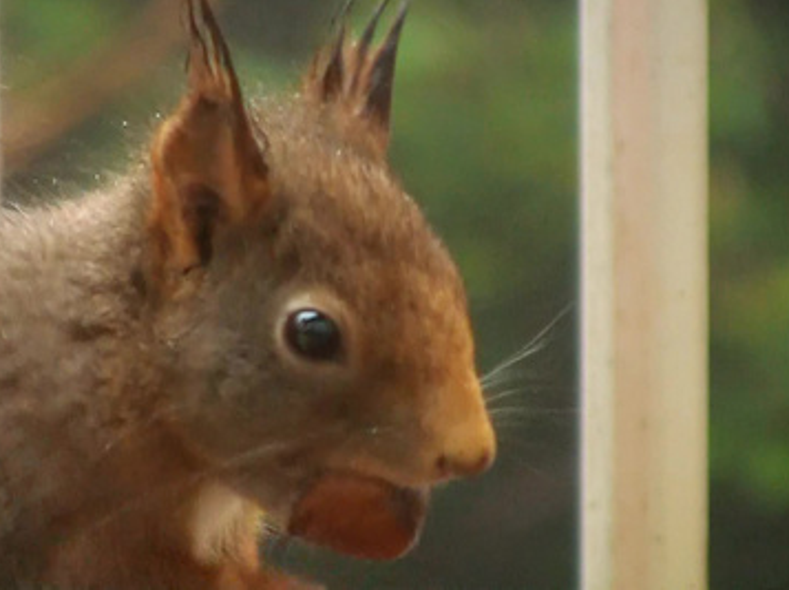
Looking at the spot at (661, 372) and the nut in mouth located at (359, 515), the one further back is the spot at (661, 372).
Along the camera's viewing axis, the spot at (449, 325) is 39.5 centimetres out.
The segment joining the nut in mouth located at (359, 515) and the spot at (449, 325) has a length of 2.9 centimetres.
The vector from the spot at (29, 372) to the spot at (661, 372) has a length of 14.3 centimetres.
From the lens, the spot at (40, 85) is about 41.2 centimetres away.
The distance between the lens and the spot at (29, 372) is 39.7 centimetres.
